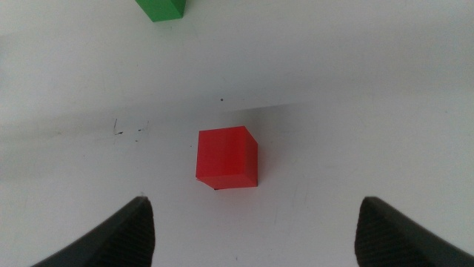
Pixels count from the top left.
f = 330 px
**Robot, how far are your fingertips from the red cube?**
Approximately 7.7 inches

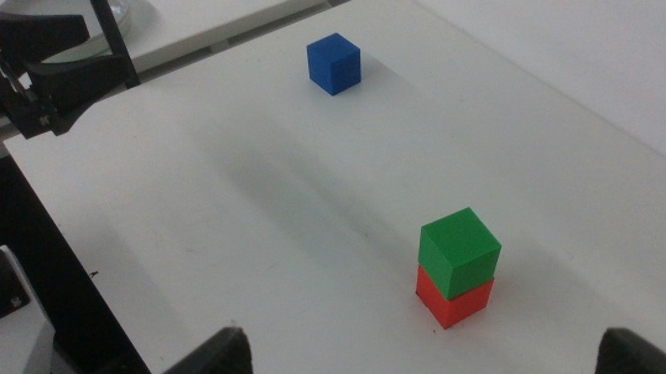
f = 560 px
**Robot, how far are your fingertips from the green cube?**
Approximately 14.0 inches

